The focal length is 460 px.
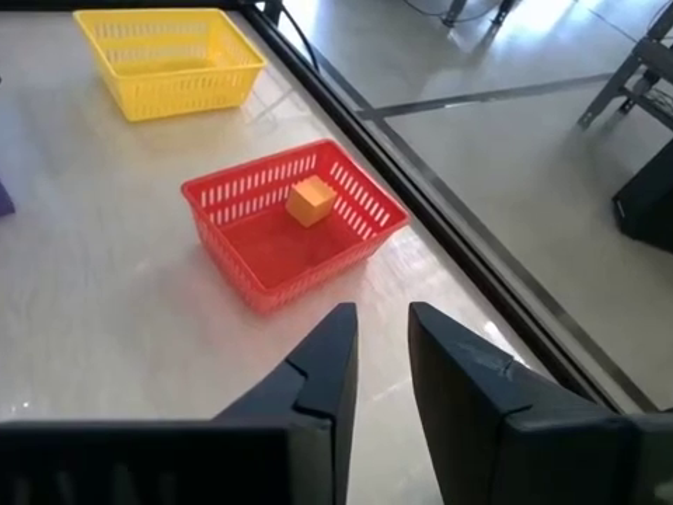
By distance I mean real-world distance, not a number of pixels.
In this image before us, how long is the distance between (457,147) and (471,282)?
6.301 feet

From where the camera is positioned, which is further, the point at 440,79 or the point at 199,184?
the point at 440,79

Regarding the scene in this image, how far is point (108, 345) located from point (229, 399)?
87 mm

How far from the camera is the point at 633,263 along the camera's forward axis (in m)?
2.038

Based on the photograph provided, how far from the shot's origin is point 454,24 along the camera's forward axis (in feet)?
10.477

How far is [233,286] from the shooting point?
355 millimetres

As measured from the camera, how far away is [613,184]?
2.432 metres

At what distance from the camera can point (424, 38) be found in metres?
2.905

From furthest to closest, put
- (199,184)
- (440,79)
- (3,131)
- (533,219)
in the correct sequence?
(440,79)
(533,219)
(3,131)
(199,184)

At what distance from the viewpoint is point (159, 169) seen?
41.4 cm

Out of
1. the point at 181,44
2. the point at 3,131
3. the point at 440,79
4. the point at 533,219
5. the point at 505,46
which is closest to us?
the point at 3,131

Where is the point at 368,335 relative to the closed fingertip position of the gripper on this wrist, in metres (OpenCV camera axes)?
(0.012, 0.048, 0.255)

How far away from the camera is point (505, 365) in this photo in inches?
2.88

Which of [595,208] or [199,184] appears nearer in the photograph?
[199,184]

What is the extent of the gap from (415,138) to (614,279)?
1.088 m

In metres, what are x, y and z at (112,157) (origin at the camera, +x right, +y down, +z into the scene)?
(-0.198, -0.084, 0.407)

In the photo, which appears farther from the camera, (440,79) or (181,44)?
(440,79)

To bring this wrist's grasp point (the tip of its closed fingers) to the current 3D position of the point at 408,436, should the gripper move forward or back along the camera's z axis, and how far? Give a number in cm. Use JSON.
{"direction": "forward", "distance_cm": 21.3}

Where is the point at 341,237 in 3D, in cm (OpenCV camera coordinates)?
(0.5, -1.3, 41.7)

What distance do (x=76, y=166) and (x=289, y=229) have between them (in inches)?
7.36

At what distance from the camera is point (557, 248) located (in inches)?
76.40

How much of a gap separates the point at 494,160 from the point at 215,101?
2018 mm

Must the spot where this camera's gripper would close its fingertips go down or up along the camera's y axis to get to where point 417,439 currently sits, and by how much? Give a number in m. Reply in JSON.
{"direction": "down", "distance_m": 0.115}

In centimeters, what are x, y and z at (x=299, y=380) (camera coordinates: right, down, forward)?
(-0.5, 1.9, 6.8)

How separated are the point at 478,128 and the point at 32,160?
2.330 meters

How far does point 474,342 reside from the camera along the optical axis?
0.082 meters

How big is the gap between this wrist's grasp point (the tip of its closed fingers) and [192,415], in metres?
0.227
